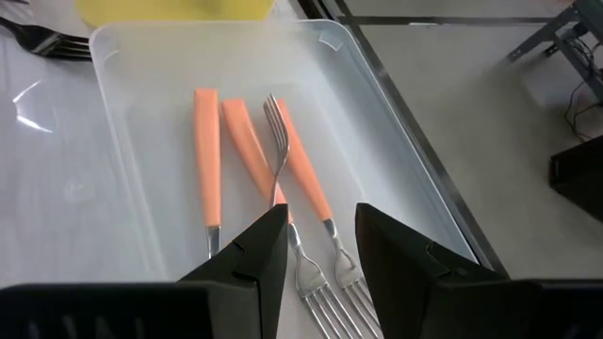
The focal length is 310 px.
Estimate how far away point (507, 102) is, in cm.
212.5
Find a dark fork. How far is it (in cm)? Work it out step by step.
Pixel: (53, 45)
Endpoints: (41, 56), (48, 29)
Size in the image = √((48 − 41)² + (56 − 29)²) = 28 px
True size ≈ 2.1 cm
Depth = focal length × true size / size in the image = 310 × 2.1 / 28 = 23.2 cm
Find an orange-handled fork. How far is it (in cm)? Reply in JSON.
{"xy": [349, 271], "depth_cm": 23.6}
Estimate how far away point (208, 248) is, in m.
0.204
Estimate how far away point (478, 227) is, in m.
1.532
